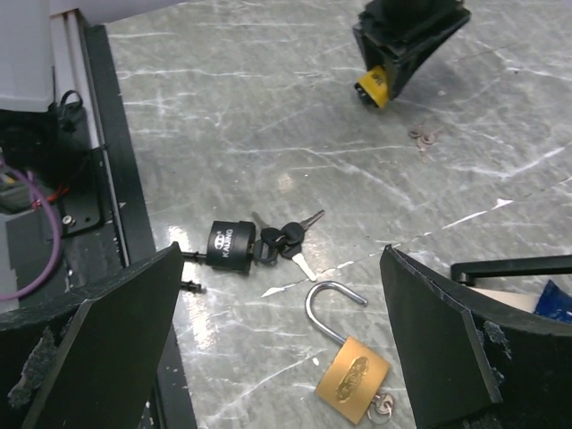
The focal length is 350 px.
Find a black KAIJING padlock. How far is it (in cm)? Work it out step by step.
Position in the image: (231, 239)
Edge pixels: (227, 269), (234, 222)
Size in the image = √((234 − 227)² + (269 − 222)²) = 48 px
Real size ≈ 5.4 cm
Distance = focal length × real size ÷ size in the image = 350 × 5.4 ÷ 48 = 39.4 cm
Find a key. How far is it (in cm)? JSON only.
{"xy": [289, 252], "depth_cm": 40.8}
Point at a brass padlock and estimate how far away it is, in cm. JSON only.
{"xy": [350, 383], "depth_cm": 34.5}
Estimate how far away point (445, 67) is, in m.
0.514
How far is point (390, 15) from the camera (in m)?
0.377
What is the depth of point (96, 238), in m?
0.424
